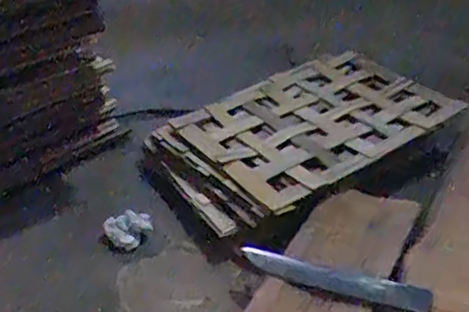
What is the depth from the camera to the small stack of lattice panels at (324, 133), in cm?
81.8
